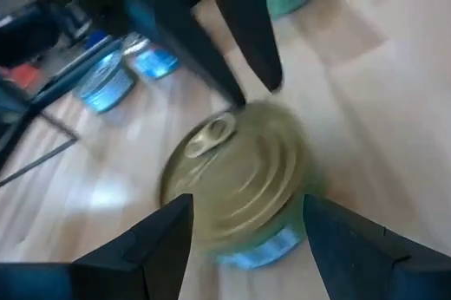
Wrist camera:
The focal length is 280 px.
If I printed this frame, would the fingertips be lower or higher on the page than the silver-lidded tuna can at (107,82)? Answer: lower
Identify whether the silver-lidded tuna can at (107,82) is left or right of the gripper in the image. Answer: left
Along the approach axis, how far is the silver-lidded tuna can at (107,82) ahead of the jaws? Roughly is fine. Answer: 26 centimetres
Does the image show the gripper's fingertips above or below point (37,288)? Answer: above
